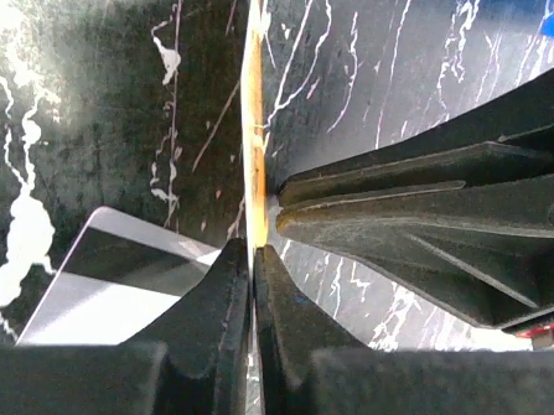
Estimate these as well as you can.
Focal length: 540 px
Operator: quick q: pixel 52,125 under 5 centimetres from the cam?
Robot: Nope.
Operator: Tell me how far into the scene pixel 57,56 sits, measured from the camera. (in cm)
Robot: 10.2 centimetres.
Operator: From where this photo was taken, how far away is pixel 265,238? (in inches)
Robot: 6.9 inches.
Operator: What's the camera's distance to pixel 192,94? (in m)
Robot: 0.132 metres.
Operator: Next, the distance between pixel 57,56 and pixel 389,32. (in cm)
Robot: 12.0 centimetres.
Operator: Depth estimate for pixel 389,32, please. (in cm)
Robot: 18.4 centimetres.
